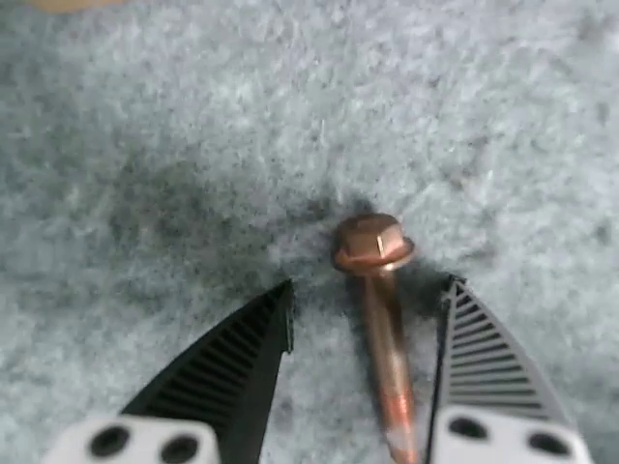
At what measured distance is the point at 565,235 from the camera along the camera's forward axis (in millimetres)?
113

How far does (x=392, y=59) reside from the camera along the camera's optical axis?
10.5cm

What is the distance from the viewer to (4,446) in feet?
0.411

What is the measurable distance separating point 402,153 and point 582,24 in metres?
0.052

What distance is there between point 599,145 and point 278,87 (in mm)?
81

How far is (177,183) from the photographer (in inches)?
4.35

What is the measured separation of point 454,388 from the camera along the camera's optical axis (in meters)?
0.085

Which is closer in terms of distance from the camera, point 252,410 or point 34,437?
point 252,410

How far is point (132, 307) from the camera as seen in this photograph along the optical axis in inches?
4.60

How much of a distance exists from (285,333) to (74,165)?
2.65 inches

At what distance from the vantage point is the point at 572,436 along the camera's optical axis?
6.7 cm

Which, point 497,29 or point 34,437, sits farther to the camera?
point 34,437

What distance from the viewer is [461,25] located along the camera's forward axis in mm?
104

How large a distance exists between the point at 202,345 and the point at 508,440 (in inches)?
2.51

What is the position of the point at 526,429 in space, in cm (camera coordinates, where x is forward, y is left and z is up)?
(7.1, -3.5, -3.2)

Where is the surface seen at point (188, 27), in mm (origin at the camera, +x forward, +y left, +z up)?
(104, 29, 48)

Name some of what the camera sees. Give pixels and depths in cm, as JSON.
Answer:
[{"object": "copper bolt", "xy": [378, 291], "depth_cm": 10.9}]
